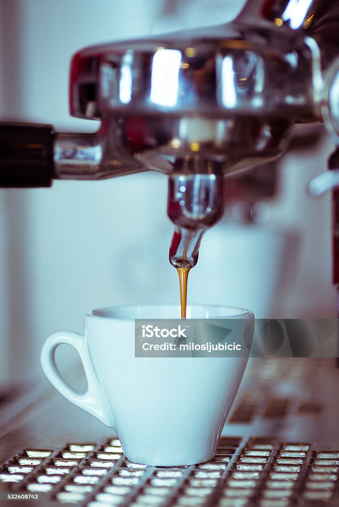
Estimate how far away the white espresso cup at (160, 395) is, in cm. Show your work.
Edges: (40, 364), (247, 364)
True size ~ 7.7 cm
Size in the image = 247 - 40 = 207 px
Focal length ~ 1390 px
Distance = focal length * true size / size in the image = 1390 * 7.7 / 207 = 51.7 cm
